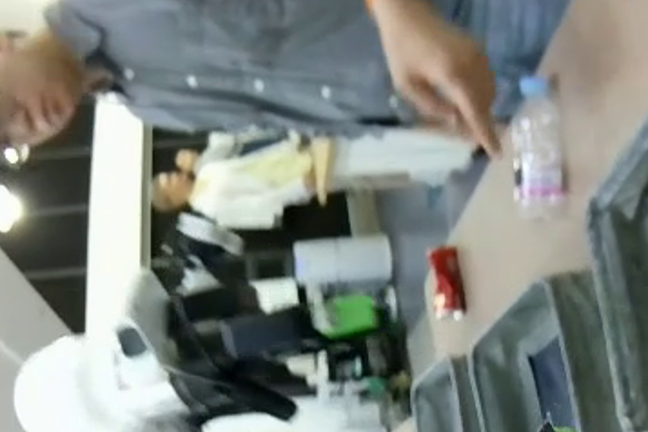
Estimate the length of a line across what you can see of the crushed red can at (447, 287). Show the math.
True size ≈ 13.2 cm
Opposite edges: (444, 245), (450, 318)
Size in pixels = √((450 - 444)² + (318 - 245)²) = 73 px
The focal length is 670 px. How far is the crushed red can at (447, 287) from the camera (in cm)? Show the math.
Depth = focal length × true size / size in pixels = 670 × 13.2 / 73 = 121.2 cm
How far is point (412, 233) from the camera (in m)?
4.74
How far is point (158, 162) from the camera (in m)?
7.30
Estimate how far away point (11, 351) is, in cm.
346.1
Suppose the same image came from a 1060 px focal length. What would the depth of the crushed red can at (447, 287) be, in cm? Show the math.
Depth = focal length × true size / size in pixels = 1060 × 13.2 / 73 = 191.7 cm
